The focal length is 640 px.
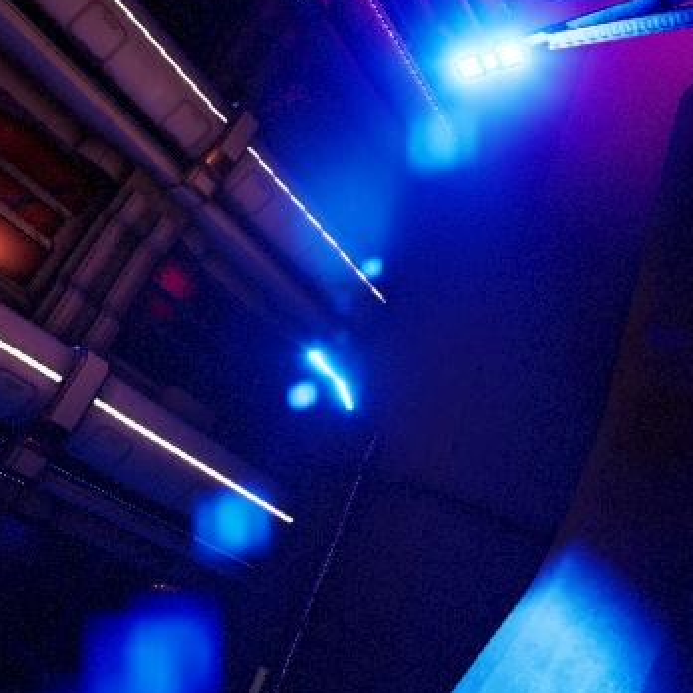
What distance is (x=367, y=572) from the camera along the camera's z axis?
9888mm

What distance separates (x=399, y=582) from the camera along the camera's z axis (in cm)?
949

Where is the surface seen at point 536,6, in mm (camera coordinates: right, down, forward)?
(4903, -8788, 16133)

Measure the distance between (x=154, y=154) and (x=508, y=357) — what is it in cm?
658

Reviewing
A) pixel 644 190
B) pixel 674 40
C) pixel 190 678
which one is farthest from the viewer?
pixel 674 40

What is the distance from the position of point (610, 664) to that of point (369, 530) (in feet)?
19.9

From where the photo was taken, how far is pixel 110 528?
995 centimetres

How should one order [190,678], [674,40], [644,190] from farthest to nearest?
1. [674,40]
2. [644,190]
3. [190,678]

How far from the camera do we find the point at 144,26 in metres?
8.84

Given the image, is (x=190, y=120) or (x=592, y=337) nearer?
(x=190, y=120)

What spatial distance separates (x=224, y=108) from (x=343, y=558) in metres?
7.38

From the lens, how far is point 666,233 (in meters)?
7.42

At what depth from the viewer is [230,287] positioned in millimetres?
11492

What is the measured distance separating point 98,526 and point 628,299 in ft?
31.8

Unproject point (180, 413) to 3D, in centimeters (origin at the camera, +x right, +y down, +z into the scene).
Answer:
(-274, 108, 1053)

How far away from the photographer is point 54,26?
8.33 m

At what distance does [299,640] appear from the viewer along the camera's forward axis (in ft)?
29.4

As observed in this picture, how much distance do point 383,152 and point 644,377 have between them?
9401 millimetres

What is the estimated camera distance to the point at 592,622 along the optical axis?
4.83 m

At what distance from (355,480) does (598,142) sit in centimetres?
855

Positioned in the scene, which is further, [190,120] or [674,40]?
[674,40]

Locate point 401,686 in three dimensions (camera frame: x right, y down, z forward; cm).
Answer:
(74, 461, 889)
